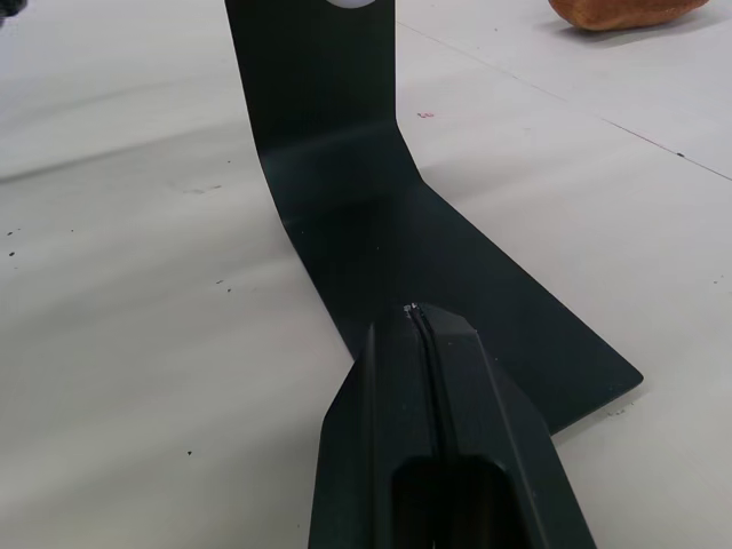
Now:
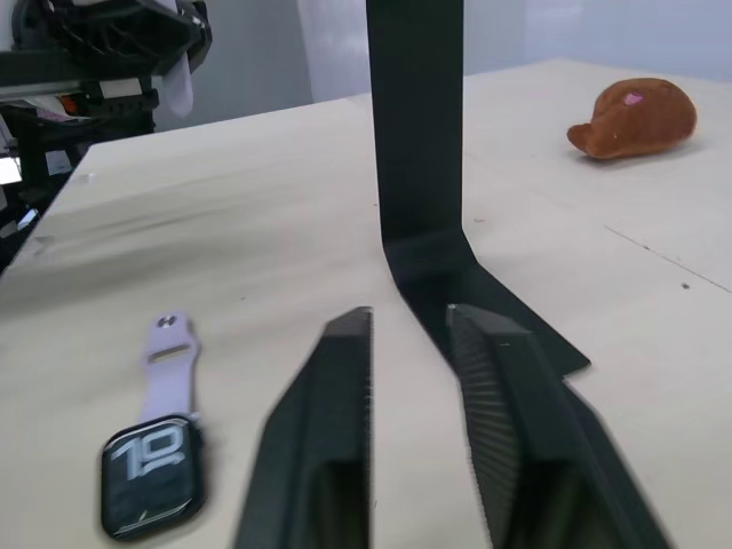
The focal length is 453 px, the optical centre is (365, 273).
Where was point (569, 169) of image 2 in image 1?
[549, 46]
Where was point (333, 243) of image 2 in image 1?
[190, 151]
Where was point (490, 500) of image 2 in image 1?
on the gripper
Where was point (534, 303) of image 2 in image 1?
[519, 253]
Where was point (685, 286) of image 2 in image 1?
out of view
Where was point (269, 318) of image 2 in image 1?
[41, 294]
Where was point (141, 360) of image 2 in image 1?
out of view
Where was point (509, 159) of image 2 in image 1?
[465, 31]
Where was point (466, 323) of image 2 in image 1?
on the gripper
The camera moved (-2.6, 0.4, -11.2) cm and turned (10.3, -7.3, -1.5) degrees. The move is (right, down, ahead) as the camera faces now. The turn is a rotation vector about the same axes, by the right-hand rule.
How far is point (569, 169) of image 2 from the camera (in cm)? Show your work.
Same point in image 1: (549, 46)
Lens distortion: small
Corrected for the turn = (549, 46) rotated by (-10.3, 7.3, 1.5) degrees = (609, 136)
Parallax in x = 609 - 569 = 40 px
Pixels from centre = 609 - 365 = 244 px
Depth = (focal length · move right - pixels from centre · move ahead) / parallax = (453 · (-2.6) - 244 · (-11.2)) / 40 = (-1177.8 - (-2732.8)) / 40 = 1555 / 40 = 38.9 cm
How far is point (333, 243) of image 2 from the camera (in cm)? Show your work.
Same point in image 1: (190, 151)
Lens distortion: small
Corrected for the turn = (190, 151) rotated by (-10.3, 7.3, 1.5) degrees = (260, 235)
Parallax in x = 260 - 333 = -73 px
Pixels from centre = 260 - 365 = -105 px
Depth = (focal length · move right - pixels from centre · move ahead) / parallax = (453 · (-2.6) - (-105) · (-11.2)) / (-73) = (-1177.8 - 1176) / (-73) = -2353.8 / (-73) = 32.2 cm
